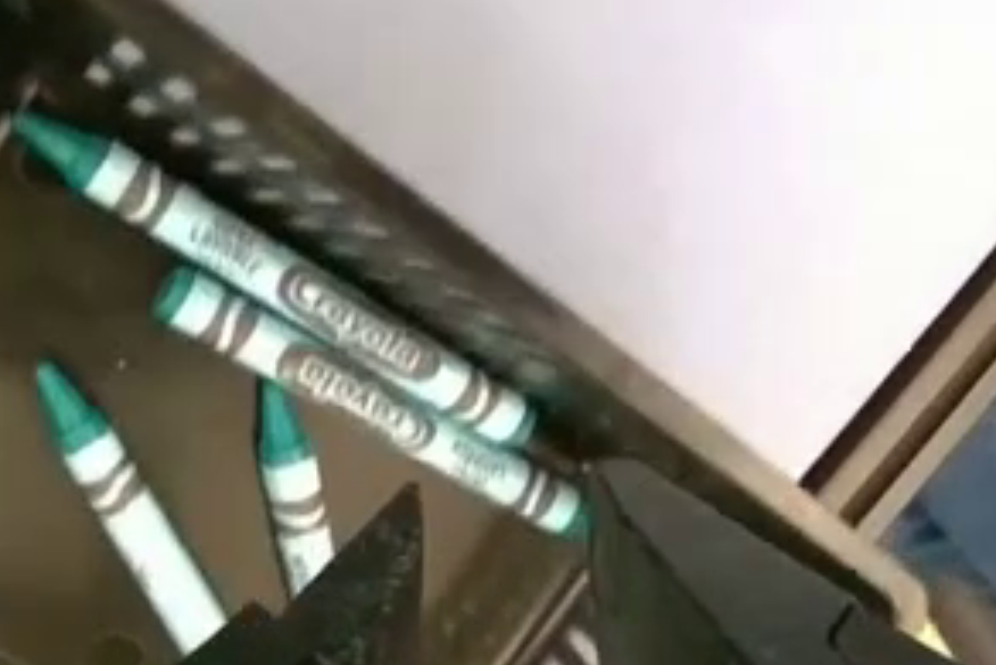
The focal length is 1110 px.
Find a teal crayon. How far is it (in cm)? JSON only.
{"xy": [110, 175], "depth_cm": 15.3}
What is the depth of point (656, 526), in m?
0.088
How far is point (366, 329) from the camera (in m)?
0.169
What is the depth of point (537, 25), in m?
0.175
